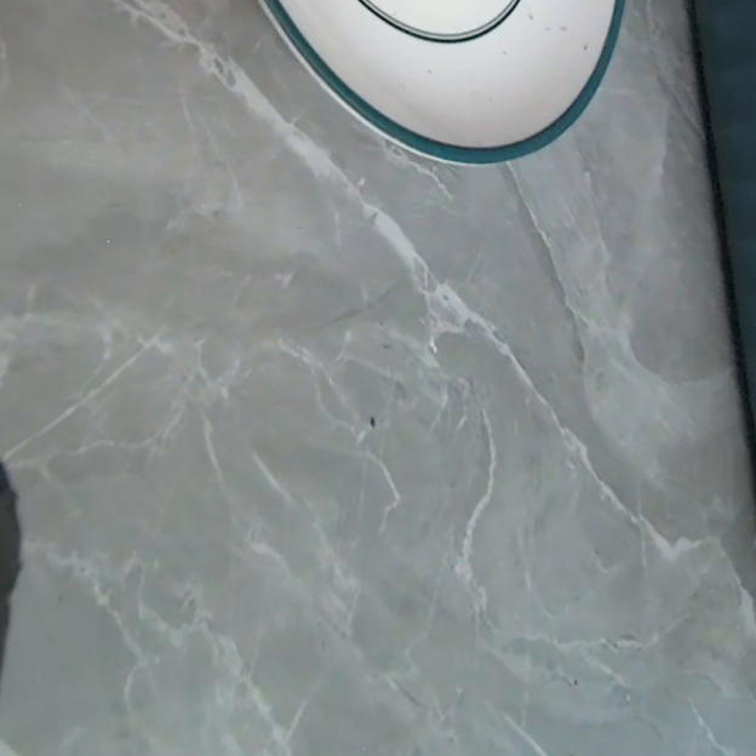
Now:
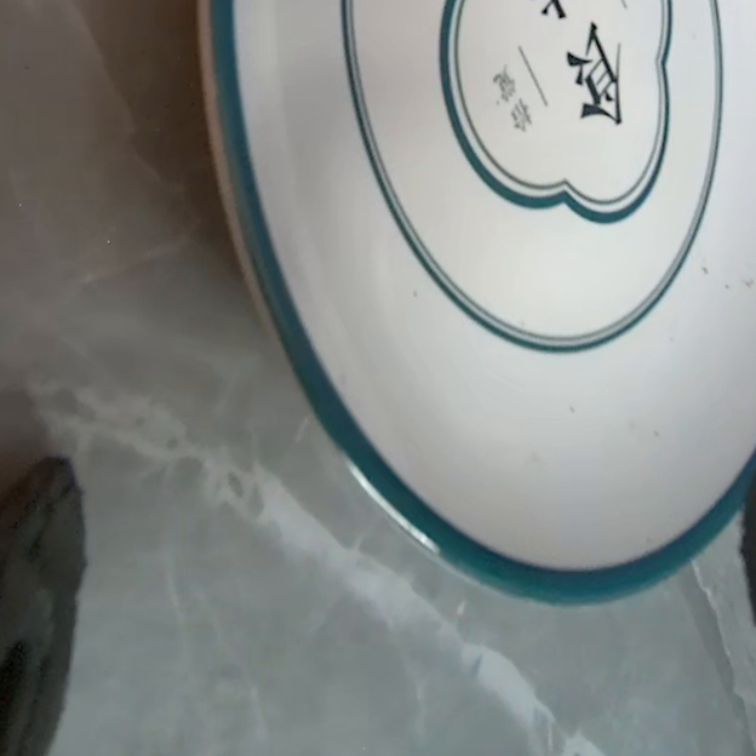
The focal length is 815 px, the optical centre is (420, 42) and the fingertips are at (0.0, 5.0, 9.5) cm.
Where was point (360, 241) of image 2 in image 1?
out of view
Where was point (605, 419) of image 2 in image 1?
[454, 83]
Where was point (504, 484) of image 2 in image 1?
[388, 88]
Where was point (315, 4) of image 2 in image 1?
out of view
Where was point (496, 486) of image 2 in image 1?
[383, 87]
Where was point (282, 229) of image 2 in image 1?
out of view
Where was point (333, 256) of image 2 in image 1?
out of view
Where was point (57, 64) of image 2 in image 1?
out of view
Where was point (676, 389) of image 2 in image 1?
[507, 80]
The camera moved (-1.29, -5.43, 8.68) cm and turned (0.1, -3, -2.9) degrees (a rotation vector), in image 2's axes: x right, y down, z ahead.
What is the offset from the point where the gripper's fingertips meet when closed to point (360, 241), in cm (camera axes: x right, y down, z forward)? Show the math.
In image 1: out of view, so can't triangulate
Depth ≈ 12.1 cm
Right of the camera ≈ -0.9 cm
Down from the camera ≈ 2.8 cm
Offset = (right, down, depth) − fingertips = (-0.9, 2.8, 12.1) − (0.0, 5.0, 9.5) = (-0.9, -2.2, 2.6) cm
Between the fingers? no
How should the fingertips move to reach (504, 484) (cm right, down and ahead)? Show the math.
In image 1: (388, 88)
Lens distortion: small
With the camera's turn undone = (388, 88) rotated by (-0.1, 3, 2.9) degrees = (428, 89)
Disparity in y = 89 − 484 = -395 px
Pixels from centre = 89 − 42 = 47 px
Depth = (focal length × move down − pixels from centre × move ahead) / disparity = (815 × (-5.43) − 47 × 8.68) / (-395) = (-4425.45 − 407.96) / (-395) = -4833.41 / (-395) = 12.2 cm
Right of the camera ≈ 1.3 cm
Down from the camera ≈ 6.2 cm
Offset = (right, down, depth) − fingertips = (1.3, 6.2, 12.2) − (0.0, 5.0, 9.5) = (1.3, 1.2, 2.7) cm
Between the fingers? no
